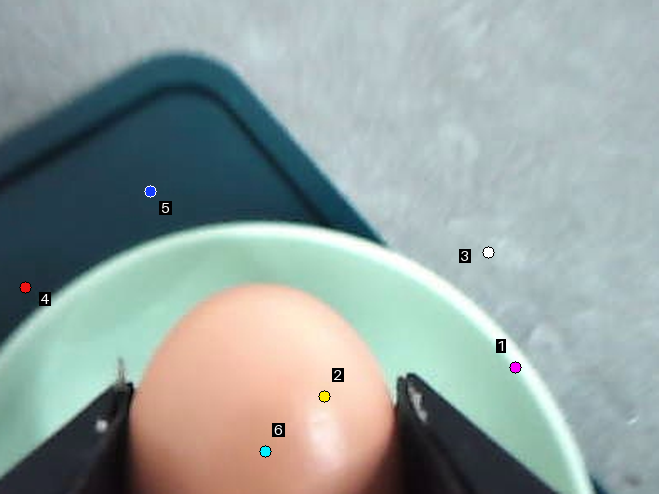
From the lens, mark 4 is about 22.8 cm away.
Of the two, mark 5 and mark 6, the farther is mark 5.
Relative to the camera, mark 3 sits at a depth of 25.8 cm.
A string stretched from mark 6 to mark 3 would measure 17.5 cm.
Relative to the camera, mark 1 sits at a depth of 17.8 cm.
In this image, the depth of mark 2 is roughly 10.1 cm.
